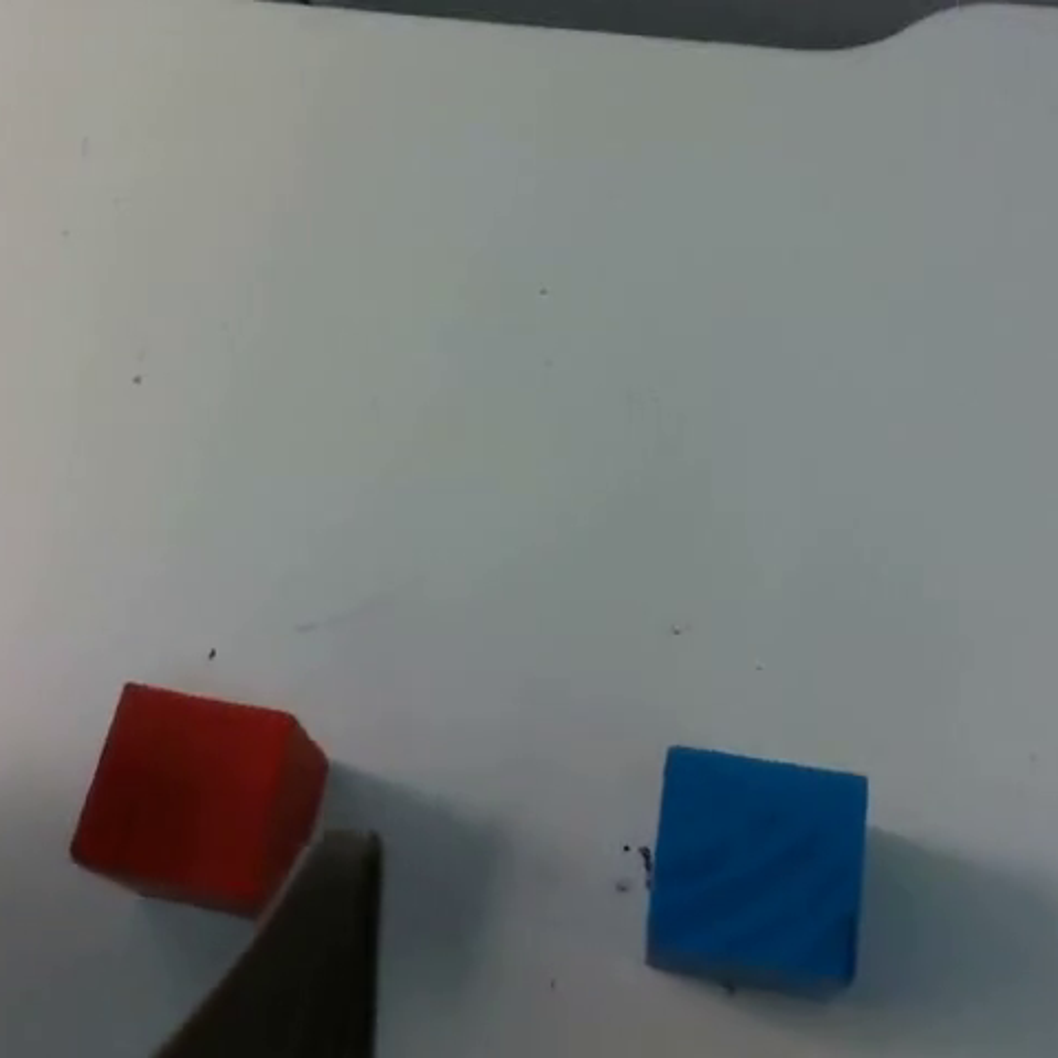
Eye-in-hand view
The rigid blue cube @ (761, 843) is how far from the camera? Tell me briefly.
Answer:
Its depth is about 33.1 centimeters.
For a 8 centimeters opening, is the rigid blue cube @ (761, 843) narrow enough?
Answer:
Yep
